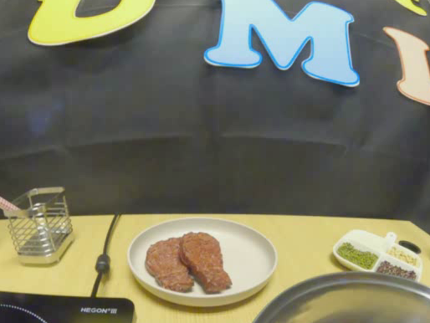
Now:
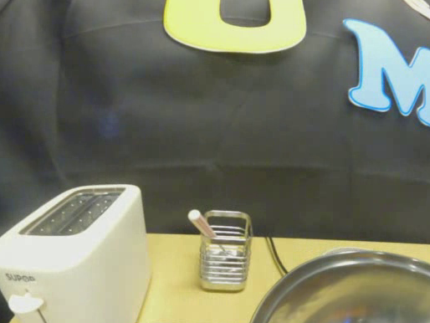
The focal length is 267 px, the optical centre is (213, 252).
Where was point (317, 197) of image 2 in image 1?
[174, 168]
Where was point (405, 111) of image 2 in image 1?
[283, 65]
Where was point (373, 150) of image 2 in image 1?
[240, 110]
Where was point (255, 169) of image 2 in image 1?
[101, 145]
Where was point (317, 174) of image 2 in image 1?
[170, 143]
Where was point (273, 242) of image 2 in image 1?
[120, 218]
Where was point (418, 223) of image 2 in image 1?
[322, 194]
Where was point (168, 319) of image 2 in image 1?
out of view
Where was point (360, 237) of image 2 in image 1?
[240, 211]
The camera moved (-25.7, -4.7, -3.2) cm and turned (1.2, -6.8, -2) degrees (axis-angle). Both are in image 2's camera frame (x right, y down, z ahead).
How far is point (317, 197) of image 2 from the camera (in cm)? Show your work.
In image 1: (174, 168)
Lens distortion: too large to triangulate
Depth ≈ 58.7 cm
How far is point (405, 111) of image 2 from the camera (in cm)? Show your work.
In image 1: (283, 65)
Lens distortion: too large to triangulate
Depth ≈ 44.0 cm
